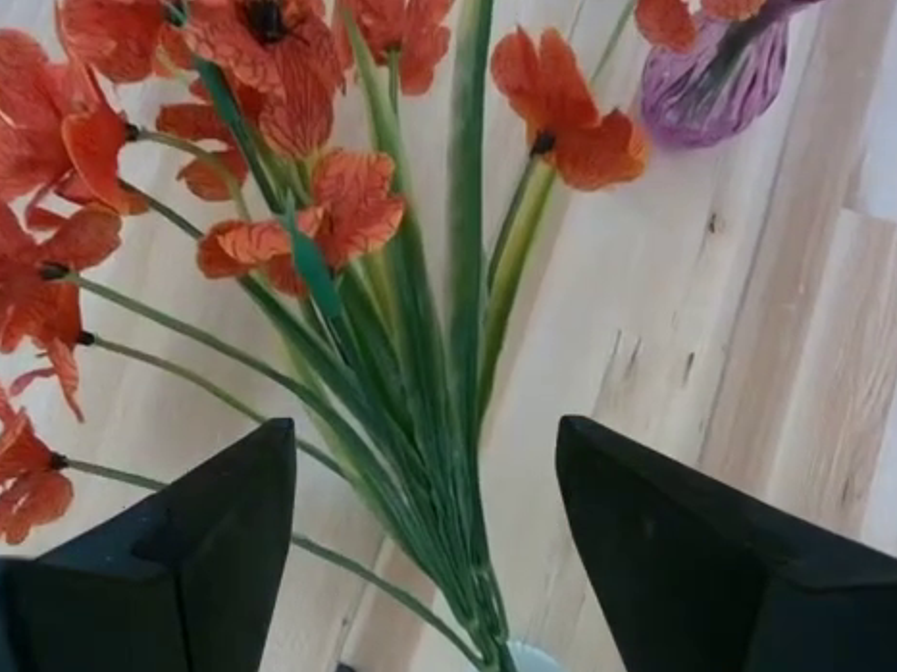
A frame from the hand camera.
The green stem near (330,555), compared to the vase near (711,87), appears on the left side in the image.
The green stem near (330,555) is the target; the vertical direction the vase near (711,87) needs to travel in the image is down.
